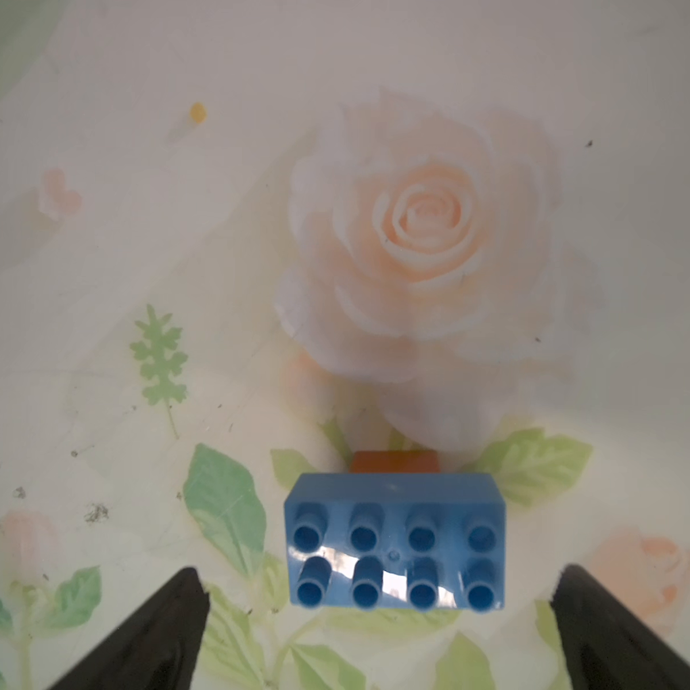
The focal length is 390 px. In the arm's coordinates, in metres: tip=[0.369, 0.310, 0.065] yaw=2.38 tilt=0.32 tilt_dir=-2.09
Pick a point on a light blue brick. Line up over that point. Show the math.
Light blue brick: pixel (393, 556)
Spot straight below the gripper: (385, 543)
Offset right in the image ≈ 0.003 m
Offset up in the image ≈ -0.003 m
Image right, in the arm's axes = (cos(yaw), sin(yaw)) = (cos(2.38), sin(2.38)) = (-0.724, 0.690)
Image up, in the arm's axes = (-sin(yaw), cos(yaw)) = (-0.690, -0.724)
Move = offset right × image right + offset up × image up = 0.003 × (-0.724, 0.690) + (-0.003) × (-0.690, -0.724) = (0.000, 0.004) m
Target = tip + move = (0.369, 0.310) + (0.000, 0.004) = (0.369, 0.314) m
Distance to move = √(0.000² + 0.004²) = 0.004 m
Already lined up (within 0.02 m)? 0.004 < 0.02, so yes
